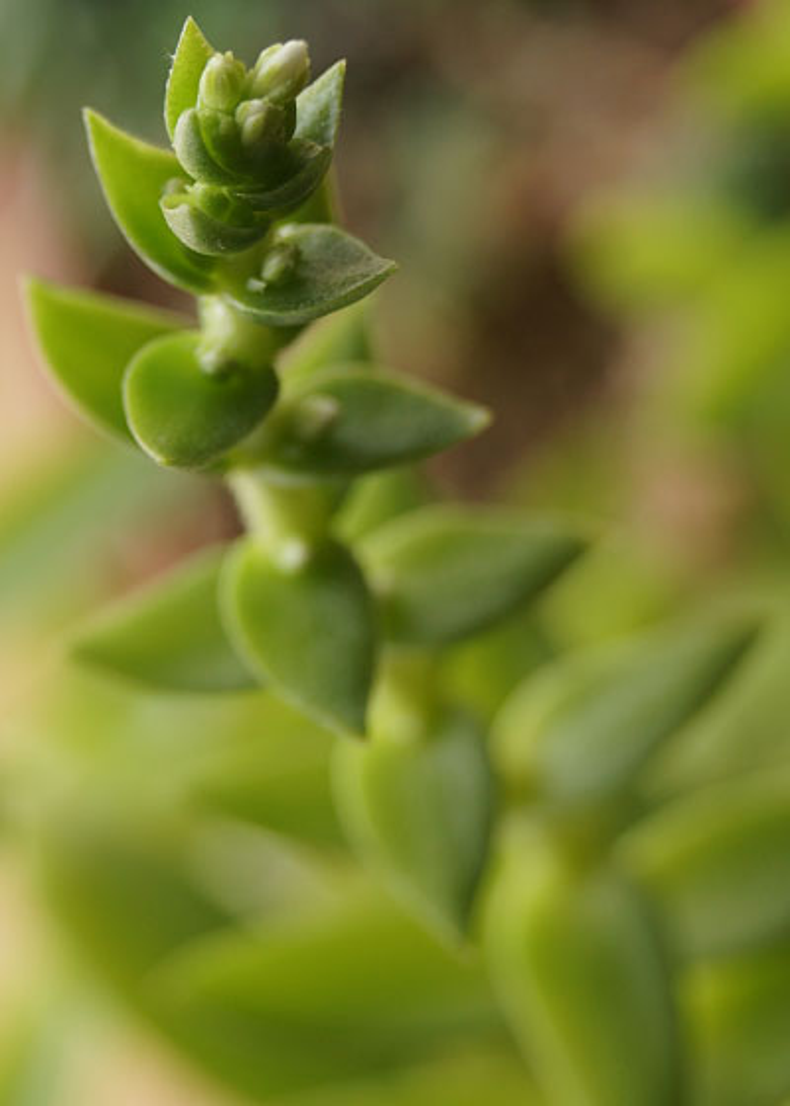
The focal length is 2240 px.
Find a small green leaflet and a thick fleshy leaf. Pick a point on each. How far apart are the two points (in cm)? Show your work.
Small green leaflet: at (613, 708), depth ≈ 10.4 cm
Thick fleshy leaf: at (324, 1000), depth ≈ 11.5 cm
Difference across the image ≈ 2.1 cm
Depth difference = 11.5 - 10.4 = 1.1 cm
Straight-line distance = sqrt(difference across the image^2 + depth difference^2) = sqrt(2.1^2 + 1.1^2) = 2.4 cm
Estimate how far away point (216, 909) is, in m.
0.14
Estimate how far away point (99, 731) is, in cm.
14.2
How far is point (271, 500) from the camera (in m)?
0.09
